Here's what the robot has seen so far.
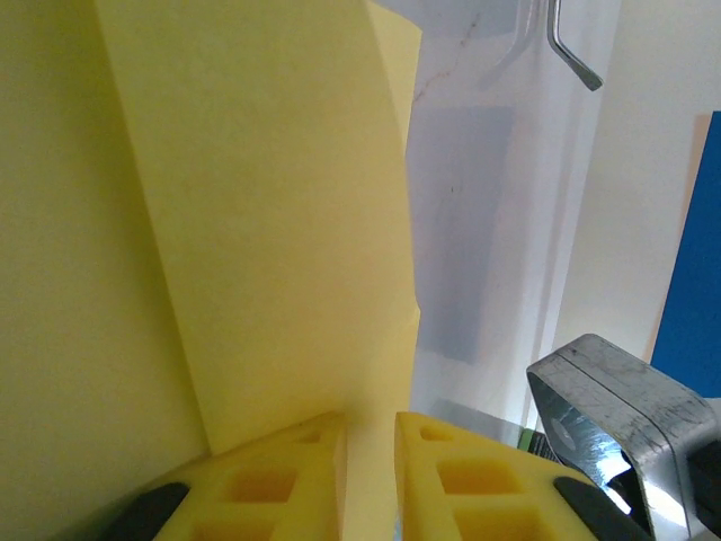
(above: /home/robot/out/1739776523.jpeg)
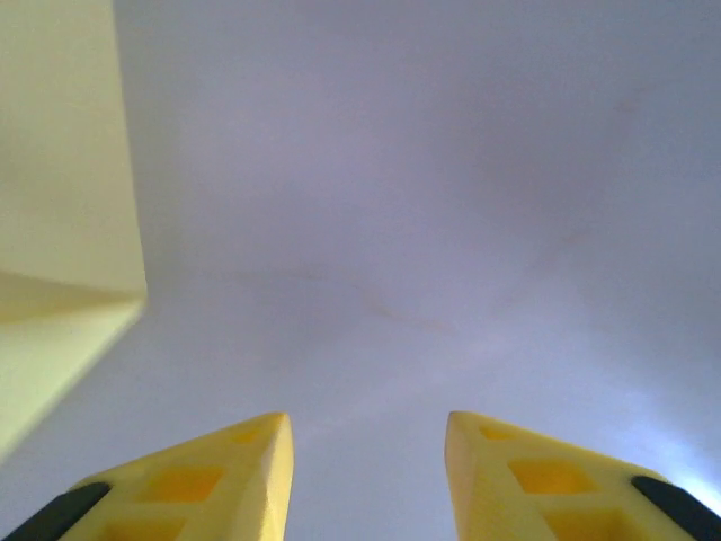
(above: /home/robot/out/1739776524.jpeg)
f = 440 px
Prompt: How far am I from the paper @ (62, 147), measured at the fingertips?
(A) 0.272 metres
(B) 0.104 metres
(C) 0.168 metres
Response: B

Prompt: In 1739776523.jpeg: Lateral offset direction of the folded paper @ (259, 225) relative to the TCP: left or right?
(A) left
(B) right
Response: A

